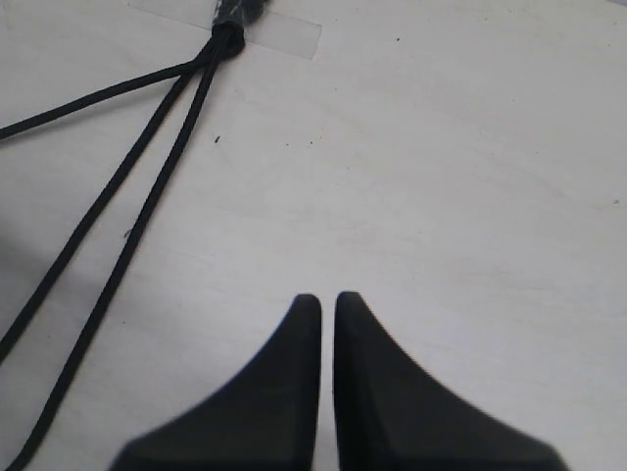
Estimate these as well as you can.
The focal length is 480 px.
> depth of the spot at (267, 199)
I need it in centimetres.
30.6 centimetres
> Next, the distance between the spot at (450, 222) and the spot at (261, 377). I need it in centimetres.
24.7 centimetres
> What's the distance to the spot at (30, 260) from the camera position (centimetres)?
28.8 centimetres
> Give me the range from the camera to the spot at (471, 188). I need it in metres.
0.312 metres
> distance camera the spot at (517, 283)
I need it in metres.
0.291 metres
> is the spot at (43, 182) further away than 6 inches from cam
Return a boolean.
true
